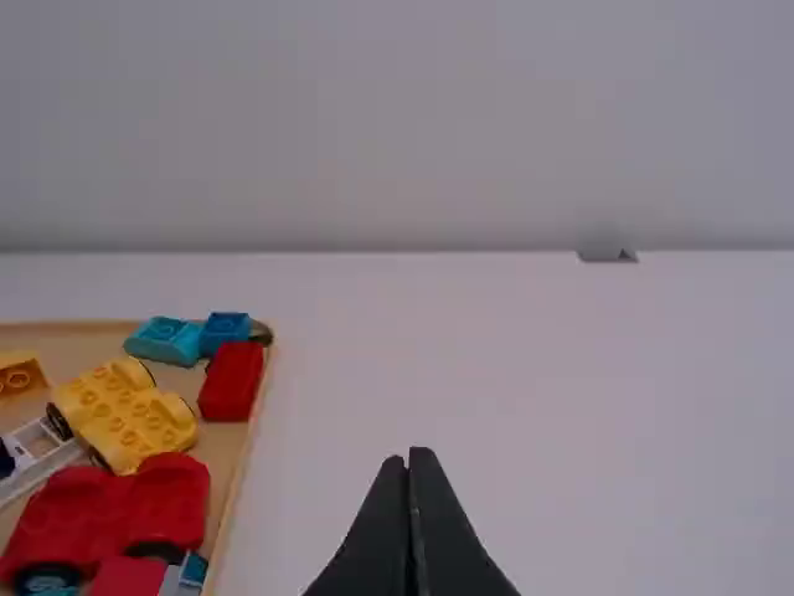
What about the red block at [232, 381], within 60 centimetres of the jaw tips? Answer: Yes
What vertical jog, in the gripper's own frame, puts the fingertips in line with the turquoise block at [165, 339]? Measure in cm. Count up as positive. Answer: -12.5
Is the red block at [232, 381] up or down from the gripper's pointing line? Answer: down
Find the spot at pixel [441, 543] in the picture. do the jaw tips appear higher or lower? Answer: Higher
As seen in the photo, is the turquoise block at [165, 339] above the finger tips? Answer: Yes
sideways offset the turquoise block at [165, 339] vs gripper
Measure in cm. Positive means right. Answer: -19.5
